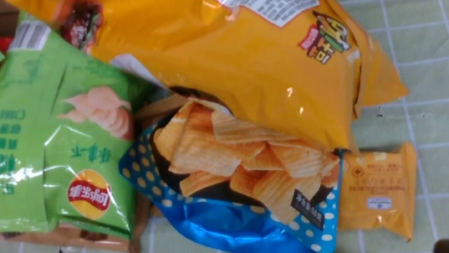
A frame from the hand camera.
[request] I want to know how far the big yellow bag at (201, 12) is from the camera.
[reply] 28.4 centimetres
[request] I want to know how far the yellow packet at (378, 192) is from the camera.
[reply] 32.2 centimetres
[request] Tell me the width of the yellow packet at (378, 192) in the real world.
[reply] 4.7 centimetres
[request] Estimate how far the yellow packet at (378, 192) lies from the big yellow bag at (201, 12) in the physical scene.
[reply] 15.5 centimetres
